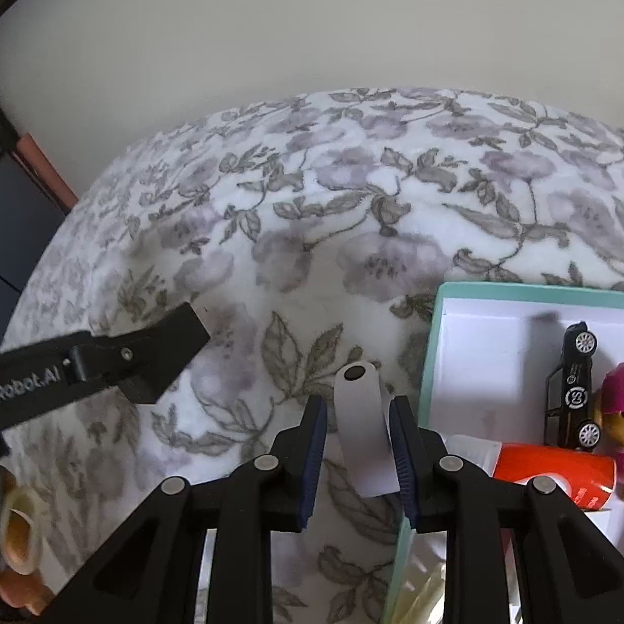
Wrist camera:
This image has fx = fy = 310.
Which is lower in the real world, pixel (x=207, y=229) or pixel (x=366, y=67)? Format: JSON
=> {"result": "pixel (x=207, y=229)"}
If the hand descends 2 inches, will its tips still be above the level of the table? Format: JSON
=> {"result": false}
